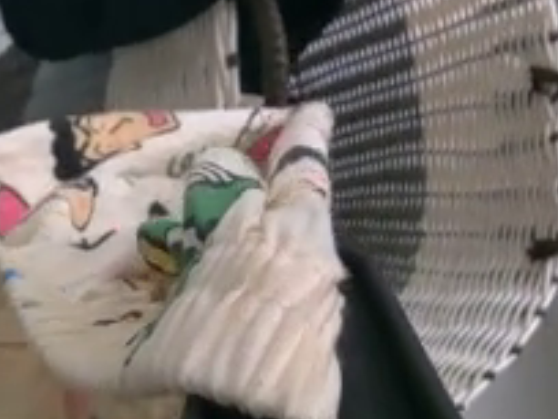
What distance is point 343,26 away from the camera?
85.0cm

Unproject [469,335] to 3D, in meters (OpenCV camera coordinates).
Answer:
(0.149, 0.100, 0.701)

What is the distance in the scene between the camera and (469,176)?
0.774 m

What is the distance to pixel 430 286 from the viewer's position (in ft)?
2.532

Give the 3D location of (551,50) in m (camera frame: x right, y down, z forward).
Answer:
(0.211, -0.122, 0.712)

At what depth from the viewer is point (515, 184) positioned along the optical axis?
2.414ft

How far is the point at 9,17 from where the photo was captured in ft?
1.828

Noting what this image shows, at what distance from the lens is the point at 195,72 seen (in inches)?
20.47

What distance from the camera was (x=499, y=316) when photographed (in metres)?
0.701

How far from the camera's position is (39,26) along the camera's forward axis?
54.9 cm

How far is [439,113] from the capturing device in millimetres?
795

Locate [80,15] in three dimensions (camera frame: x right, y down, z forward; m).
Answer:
(-0.119, -0.116, 0.531)
